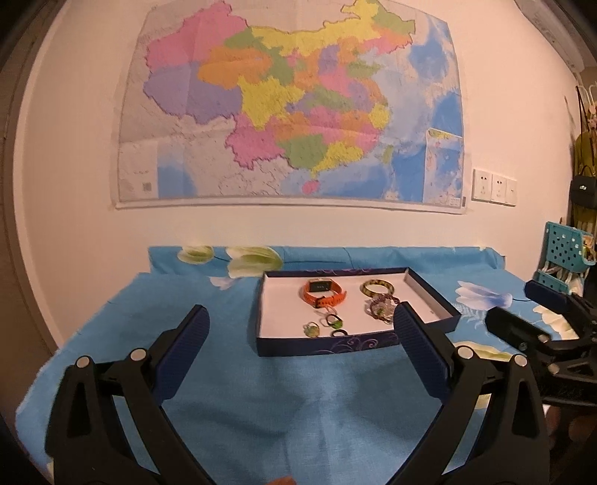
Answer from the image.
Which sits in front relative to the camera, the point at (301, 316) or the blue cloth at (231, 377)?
The blue cloth at (231, 377)

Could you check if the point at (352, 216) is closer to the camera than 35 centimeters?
Nope

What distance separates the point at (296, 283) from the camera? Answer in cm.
42.0 centimeters

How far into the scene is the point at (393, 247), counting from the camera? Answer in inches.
20.4 inches

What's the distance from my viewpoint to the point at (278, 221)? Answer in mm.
494 millimeters

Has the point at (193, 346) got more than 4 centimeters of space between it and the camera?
Yep

